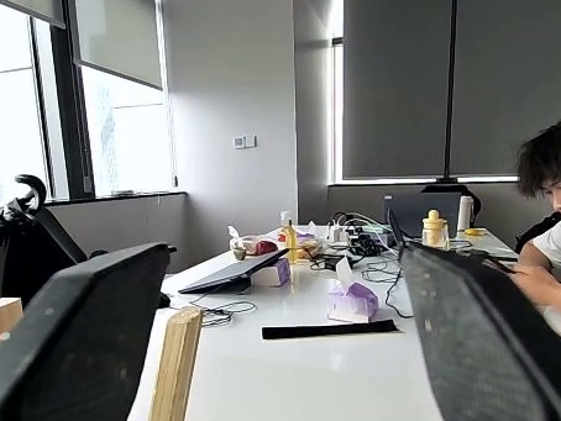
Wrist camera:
excess range of the point at x=551, y=243 relative to the point at x=441, y=390 (mm): 966
the point at x=481, y=343 distance from the point at x=549, y=191 (mm): 991
the point at x=276, y=246 distance from lens (mm): 1332
the point at x=549, y=191 depth from viewpoint (mm): 854
camera depth of the point at x=227, y=295 (mm): 983
measured depth of the point at x=377, y=242 (mm): 1374
measured depth of the point at x=481, y=343 (mm): 63
